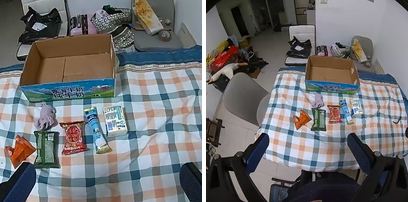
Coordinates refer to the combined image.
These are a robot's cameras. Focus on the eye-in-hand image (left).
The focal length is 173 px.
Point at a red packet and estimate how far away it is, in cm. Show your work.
Location: (73, 137)
Edges: (70, 121), (75, 153)
Size in pixels = sqrt((75 - 70)^2 + (153 - 121)^2) = 32 px
Real size: about 10.4 cm
Depth = focal length * real size / size in pixels = 173 * 10.4 / 32 = 56.2 cm
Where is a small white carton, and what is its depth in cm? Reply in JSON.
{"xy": [115, 120], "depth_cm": 53.6}
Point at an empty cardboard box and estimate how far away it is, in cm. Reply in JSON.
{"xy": [70, 67], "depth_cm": 69.4}
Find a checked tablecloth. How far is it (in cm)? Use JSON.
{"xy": [151, 176], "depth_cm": 49.2}
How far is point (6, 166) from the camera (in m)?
0.488
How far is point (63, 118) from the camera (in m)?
0.583
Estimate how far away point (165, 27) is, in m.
1.275
